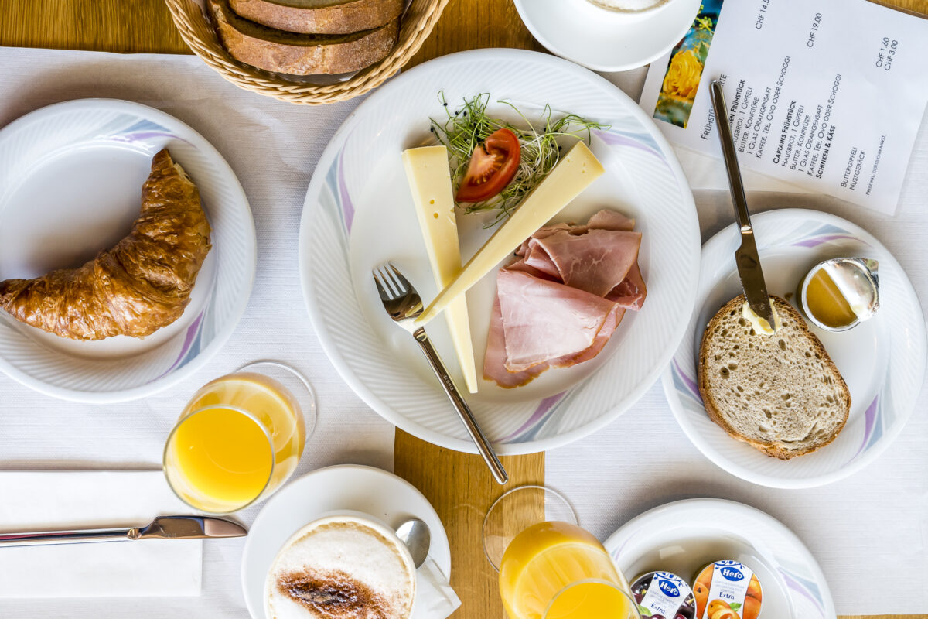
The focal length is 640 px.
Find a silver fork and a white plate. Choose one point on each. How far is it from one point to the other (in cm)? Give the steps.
Silver fork: pixel (405, 318), depth: about 45.2 cm
White plate: pixel (389, 230), depth: about 46.4 cm
Gap across the image: about 6.5 cm
Depth gap = 46.4 - 45.2 = 1.2 cm
Distance = sqrt(gap across the image^2 + depth gap^2) = sqrt(6.5^2 + 1.2^2) = 6.6 cm
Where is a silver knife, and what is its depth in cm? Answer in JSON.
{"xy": [744, 219], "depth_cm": 45.2}
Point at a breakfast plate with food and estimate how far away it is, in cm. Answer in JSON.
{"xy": [500, 247], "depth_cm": 43.9}
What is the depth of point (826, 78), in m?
0.470
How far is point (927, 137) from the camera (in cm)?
47.7
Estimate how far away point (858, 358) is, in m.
0.481
